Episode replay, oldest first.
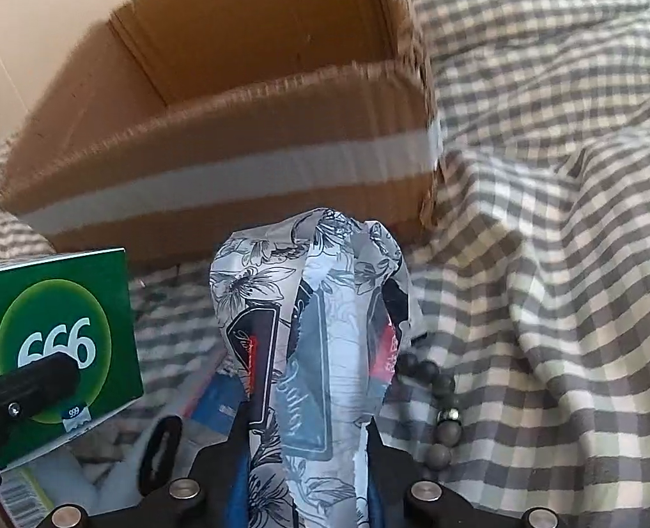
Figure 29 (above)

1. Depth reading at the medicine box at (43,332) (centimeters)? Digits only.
13
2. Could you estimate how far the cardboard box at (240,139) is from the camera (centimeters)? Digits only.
17
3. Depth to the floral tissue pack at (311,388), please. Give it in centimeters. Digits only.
9
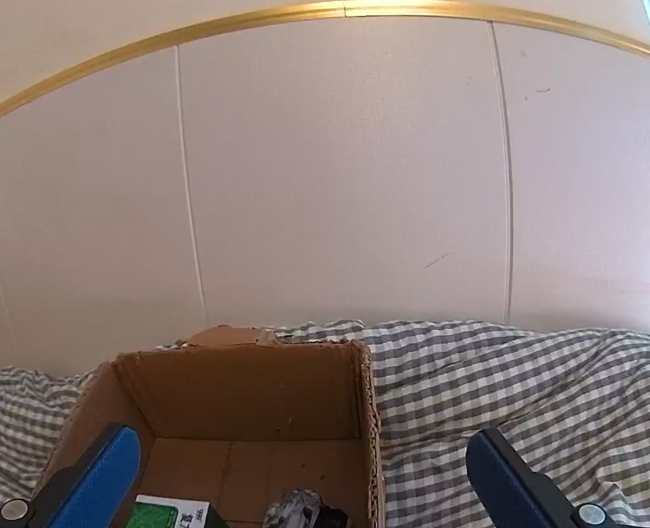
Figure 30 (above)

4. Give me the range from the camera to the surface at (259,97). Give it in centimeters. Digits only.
44
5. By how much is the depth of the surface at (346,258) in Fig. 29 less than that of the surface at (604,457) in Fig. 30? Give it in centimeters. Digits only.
17
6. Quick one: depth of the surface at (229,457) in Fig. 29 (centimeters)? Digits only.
8
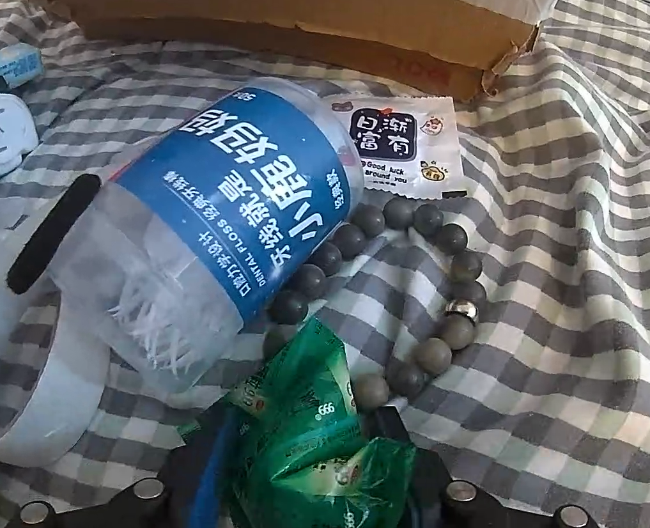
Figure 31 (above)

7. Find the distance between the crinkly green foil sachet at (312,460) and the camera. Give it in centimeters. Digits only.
8
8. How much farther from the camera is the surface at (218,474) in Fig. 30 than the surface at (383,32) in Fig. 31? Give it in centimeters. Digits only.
23
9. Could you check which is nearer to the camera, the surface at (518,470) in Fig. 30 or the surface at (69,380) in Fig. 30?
surface at (518,470) in Fig. 30
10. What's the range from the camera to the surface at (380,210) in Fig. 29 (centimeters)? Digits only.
21
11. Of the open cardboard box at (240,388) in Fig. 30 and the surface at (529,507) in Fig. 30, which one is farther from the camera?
open cardboard box at (240,388) in Fig. 30
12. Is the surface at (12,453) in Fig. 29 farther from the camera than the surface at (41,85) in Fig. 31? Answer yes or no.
no
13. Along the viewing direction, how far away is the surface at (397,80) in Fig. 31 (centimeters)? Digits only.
19
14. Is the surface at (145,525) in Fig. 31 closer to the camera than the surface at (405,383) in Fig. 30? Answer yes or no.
yes
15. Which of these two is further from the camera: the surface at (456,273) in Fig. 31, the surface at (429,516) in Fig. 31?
surface at (456,273) in Fig. 31
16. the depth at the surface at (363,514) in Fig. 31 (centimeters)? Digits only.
7
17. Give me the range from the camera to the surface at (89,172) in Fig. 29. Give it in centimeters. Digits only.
18
